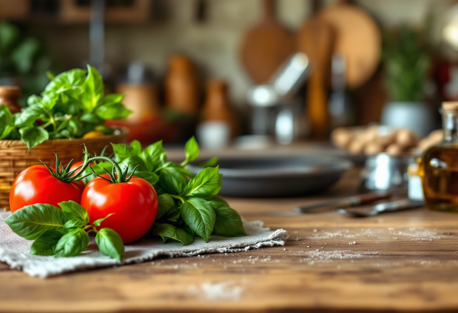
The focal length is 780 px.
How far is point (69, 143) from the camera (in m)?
0.95
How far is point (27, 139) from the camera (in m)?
0.92
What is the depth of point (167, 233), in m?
0.83
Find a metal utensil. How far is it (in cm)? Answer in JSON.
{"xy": [342, 202], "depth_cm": 104.8}
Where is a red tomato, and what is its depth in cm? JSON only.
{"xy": [123, 205], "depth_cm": 79.9}
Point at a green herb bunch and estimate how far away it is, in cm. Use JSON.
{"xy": [179, 192], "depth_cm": 86.7}
